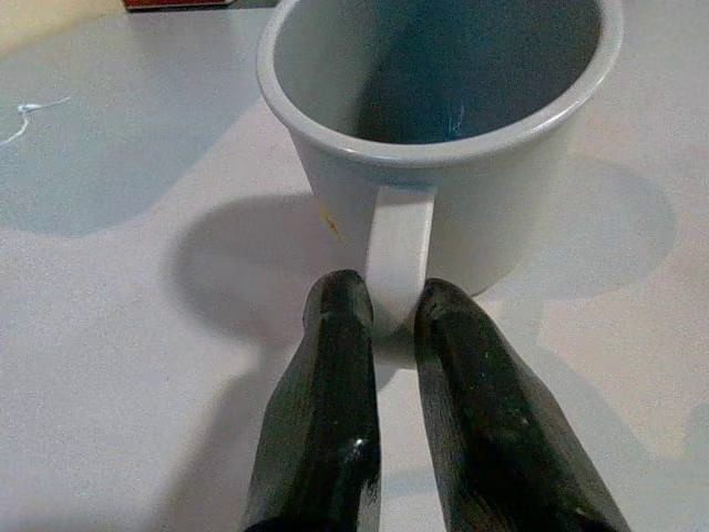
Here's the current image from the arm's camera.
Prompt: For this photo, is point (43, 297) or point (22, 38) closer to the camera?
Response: Of the two, point (43, 297) and point (22, 38), the one nearest the camera is point (43, 297).

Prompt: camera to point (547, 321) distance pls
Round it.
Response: In camera coordinates, point (547, 321) has a depth of 0.15 meters.

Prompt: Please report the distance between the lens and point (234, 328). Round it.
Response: Along the camera's viewing axis, point (234, 328) is 0.16 meters out.

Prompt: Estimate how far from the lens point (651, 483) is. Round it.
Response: Point (651, 483) has a depth from the camera of 0.11 meters.

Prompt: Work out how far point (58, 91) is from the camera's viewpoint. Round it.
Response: The range from the camera to point (58, 91) is 0.33 meters.

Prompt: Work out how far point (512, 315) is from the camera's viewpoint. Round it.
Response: The depth at point (512, 315) is 0.15 meters.

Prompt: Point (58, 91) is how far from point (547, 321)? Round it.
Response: A string stretched from point (547, 321) to point (58, 91) would measure 0.36 meters.

